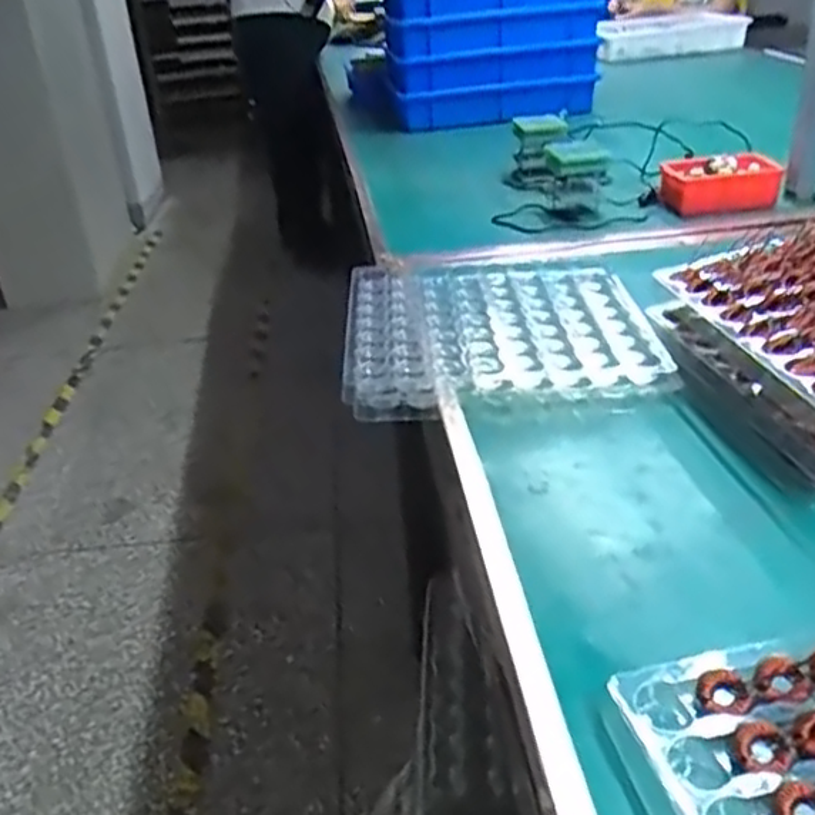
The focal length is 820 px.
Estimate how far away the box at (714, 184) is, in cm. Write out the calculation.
Edge pixels: (658, 189), (784, 177)
Physical size ≈ 17.9 cm
Apparent size = √((784 - 658)² + (189 - 177)²) = 127 px
Depth = focal length · physical size / apparent size = 820 · 17.9 / 127 = 115.6 cm
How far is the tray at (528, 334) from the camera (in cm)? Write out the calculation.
Edge pixels: (343, 359), (673, 359)
Physical size ≈ 33.9 cm
Apparent size = 673 - 343 = 330 px
Depth = focal length · physical size / apparent size = 820 · 33.9 / 330 = 84.2 cm
